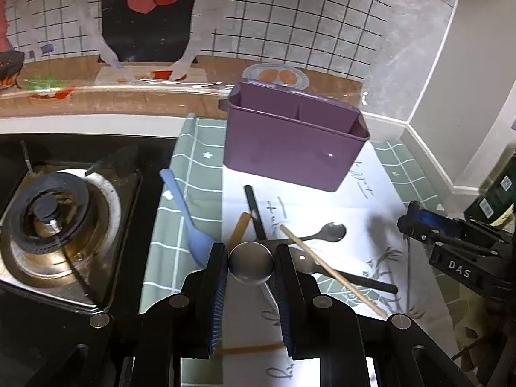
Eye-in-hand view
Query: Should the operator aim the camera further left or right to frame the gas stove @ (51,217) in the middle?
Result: left
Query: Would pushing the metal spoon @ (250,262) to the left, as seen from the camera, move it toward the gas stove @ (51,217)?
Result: yes
